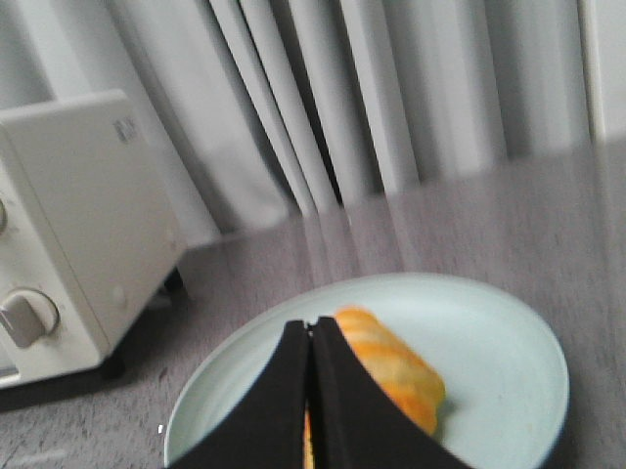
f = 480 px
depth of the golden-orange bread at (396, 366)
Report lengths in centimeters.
22.1 centimetres
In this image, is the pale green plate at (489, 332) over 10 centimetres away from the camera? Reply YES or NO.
YES
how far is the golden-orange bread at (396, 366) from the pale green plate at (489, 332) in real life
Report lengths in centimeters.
8.8 centimetres
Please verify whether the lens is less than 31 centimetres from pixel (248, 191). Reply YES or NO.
NO
